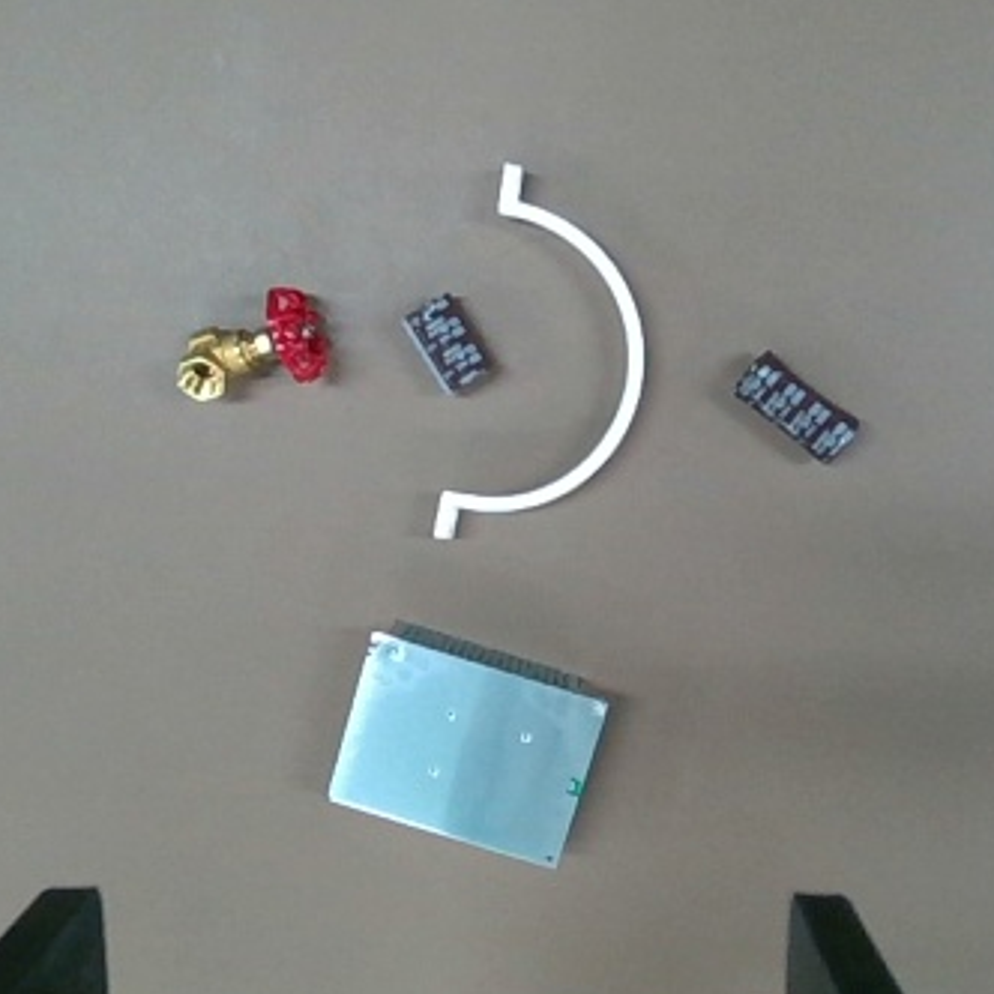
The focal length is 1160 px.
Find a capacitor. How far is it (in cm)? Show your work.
Pixel: (450, 342)
Edges: (425, 304), (474, 386)
Size in the image = sqrt((474 - 425)**2 + (386 - 304)**2) = 96 px
True size ~ 5.0 cm
Distance = focal length * true size / size in the image = 1160 * 5.0 / 96 = 60.4 cm
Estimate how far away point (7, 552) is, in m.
0.658
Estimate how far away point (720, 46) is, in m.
0.599
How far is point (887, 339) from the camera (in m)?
0.614
